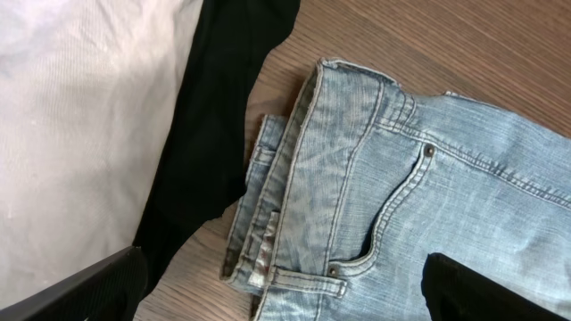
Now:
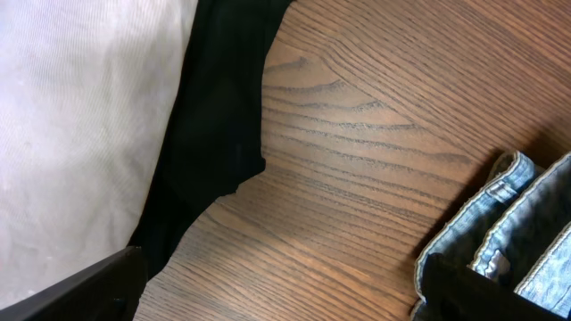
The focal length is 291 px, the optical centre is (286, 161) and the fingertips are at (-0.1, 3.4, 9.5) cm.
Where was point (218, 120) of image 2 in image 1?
[205, 152]
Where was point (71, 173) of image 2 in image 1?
[72, 201]
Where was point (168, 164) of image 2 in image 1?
[160, 191]
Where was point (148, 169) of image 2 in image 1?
[142, 196]
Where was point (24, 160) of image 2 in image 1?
[29, 191]
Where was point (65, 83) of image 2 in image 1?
[72, 122]
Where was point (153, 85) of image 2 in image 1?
[149, 122]
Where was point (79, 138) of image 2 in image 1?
[82, 170]
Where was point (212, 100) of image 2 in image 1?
[201, 134]
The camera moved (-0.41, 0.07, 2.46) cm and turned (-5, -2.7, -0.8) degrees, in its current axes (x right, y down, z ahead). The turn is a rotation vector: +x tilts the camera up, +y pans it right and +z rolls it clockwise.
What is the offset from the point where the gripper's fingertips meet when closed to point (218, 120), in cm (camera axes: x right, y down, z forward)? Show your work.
Match in image 1: (205, 152)
Lens distortion: small
With the camera's turn undone = (205, 152) rotated by (5, 2.7, 0.8) degrees = (219, 126)
Disparity in y = 126 - 120 = 6 px, too small to triangulate
Estimated depth ~ 18.7 cm
Right of the camera = (x - centre x) * depth / focal length = (218 - 286) * 18.7 / 291 = -4.4 cm
Down from the camera = (y - centre y) * depth / focal length = (120 - 161) * 18.7 / 291 = -2.6 cm
Offset = (right, down, depth) - fingertips = (-4.4, -2.6, 18.7) - (-0.1, 3.4, 9.5) = (-4.3, -6.0, 9.2) cm
Between the fingers? no
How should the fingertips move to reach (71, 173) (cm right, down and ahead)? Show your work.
Match in image 1: (72, 201)
Lens distortion: small
With the camera's turn undone = (72, 201) rotated by (5, 2.7, 0.8) degrees = (94, 172)
Disparity in x = 94 - 71 = 23 px
Pixels from centre = 94 - 286 = -192 px
Depth = (focal length * move right - pixels from centre * move ahead) / disparity = (291 * (-0.41) - (-192) * 2.46) / 23 = (-119.31 - (-472.32)) / 23 = 353.01 / 23 = 15.3 cm
Right of the camera ~ -11.5 cm
Down from the camera ~ 0.6 cm
Offset = (right, down, depth) - fingertips = (-11.5, 0.6, 15.3) - (-0.1, 3.4, 9.5) = (-11.4, -2.8, 5.8) cm
Between the fingers? no
